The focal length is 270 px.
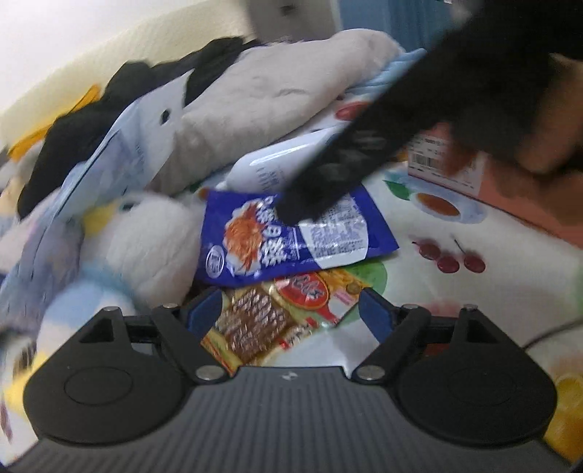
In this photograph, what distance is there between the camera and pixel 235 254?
0.808 feet

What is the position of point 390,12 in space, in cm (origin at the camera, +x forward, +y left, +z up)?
(174.3, -88.6, 193.8)

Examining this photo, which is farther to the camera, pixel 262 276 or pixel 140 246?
pixel 262 276

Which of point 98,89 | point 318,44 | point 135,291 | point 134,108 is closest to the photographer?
point 135,291

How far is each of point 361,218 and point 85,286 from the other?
241 millimetres

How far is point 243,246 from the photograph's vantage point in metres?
0.251

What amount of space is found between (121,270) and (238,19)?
6.556ft

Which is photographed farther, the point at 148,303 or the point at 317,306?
the point at 317,306

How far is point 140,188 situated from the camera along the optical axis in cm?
26.9

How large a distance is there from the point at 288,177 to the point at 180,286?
6.44 inches

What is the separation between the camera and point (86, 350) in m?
0.055

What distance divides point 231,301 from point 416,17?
8.497 ft

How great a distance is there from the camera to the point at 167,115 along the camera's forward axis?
0.827 ft

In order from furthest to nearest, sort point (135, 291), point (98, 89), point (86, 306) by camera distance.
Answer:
point (98, 89) > point (135, 291) > point (86, 306)

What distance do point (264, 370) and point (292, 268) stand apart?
170mm

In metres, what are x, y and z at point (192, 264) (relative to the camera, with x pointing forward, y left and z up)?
(0.216, 0.082, -0.030)

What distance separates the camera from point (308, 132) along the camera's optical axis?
43.8 cm

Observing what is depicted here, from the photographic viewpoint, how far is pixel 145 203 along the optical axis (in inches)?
8.27

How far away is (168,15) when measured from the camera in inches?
46.58

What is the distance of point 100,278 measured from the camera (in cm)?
16.1

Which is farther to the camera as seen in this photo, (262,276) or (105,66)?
(105,66)

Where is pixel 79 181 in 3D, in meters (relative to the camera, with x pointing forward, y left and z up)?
(0.155, 0.157, 0.035)

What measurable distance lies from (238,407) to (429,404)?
0.041 m
